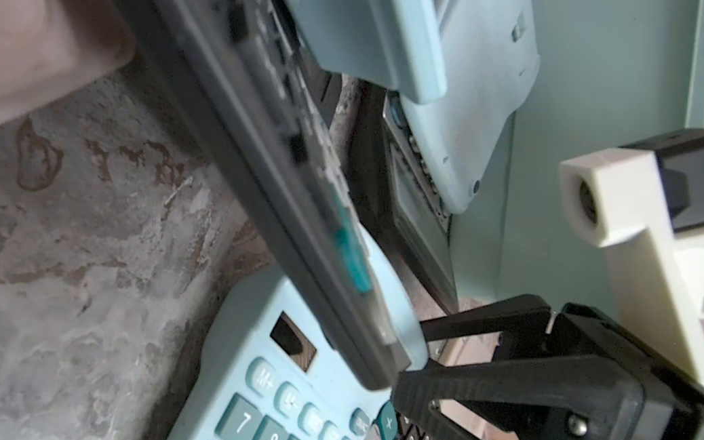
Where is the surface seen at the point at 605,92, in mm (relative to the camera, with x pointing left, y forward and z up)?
(-141, 323, 70)

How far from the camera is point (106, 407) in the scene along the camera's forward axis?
0.392ft

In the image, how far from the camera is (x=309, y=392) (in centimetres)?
16.4

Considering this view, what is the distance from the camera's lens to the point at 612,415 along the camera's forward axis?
18.1cm

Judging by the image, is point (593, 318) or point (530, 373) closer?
point (530, 373)

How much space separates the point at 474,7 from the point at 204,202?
0.548 ft

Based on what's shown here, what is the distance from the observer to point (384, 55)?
0.136 m

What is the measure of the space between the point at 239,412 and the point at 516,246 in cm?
21.2

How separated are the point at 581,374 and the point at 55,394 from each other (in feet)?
0.588

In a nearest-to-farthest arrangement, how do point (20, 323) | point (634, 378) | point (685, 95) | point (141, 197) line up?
point (20, 323) < point (141, 197) < point (634, 378) < point (685, 95)

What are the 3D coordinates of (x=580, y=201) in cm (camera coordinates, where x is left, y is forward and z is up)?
(-8.2, 20.3, 0.6)

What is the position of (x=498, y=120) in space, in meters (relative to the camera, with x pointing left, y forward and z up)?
(-0.080, 0.307, 0.055)

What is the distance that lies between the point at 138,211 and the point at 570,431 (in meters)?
0.169

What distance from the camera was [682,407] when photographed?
0.636 feet

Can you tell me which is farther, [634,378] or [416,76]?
[634,378]

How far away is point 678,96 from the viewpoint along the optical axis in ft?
0.992

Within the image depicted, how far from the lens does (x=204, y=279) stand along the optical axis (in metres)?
0.155

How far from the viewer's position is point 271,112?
66mm

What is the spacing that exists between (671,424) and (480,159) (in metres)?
0.151

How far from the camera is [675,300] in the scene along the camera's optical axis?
193 mm

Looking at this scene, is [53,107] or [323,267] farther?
[53,107]

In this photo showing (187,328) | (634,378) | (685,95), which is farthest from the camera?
(685,95)

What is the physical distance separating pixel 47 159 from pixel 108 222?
0.024 m
